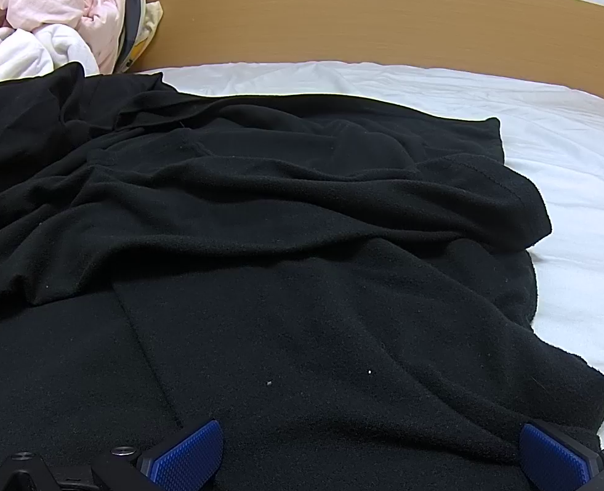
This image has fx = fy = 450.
Input: Pixel <32, 305> nearer to the lens than pixel <279, 365>? (yes/no)
Output: No.
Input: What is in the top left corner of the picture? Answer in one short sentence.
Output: It is a pile of pink and white fabric items.
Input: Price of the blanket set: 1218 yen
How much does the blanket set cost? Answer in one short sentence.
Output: The blanket set costs 1218 yen.
Input: How far is the wooden headboard at <438, 16> from where the picture was taken? Answer in cm.
Output: Close to 67.3 cm.
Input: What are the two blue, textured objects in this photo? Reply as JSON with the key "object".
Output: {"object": "gripper fingertips"}
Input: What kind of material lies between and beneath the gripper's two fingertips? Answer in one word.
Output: Fabric
Input: Which of the two, pixel <355, 356> or pixel <435, 0>, is further from the camera?
Output: Pixel <435, 0> is the farther one.
